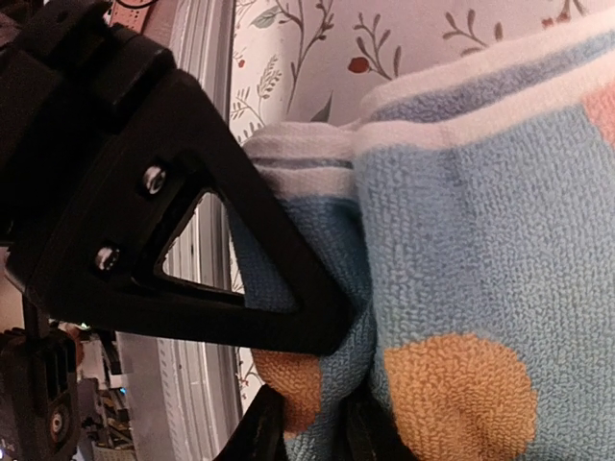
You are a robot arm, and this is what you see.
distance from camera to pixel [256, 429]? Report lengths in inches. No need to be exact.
Approximately 3 inches
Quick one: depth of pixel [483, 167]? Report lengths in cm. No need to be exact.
Approximately 7 centimetres
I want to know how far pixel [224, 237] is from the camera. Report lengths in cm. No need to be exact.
Approximately 21 centimetres
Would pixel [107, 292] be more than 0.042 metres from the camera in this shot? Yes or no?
Yes
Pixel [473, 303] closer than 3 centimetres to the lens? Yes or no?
No
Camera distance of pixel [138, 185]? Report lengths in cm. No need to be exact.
Approximately 6 centimetres
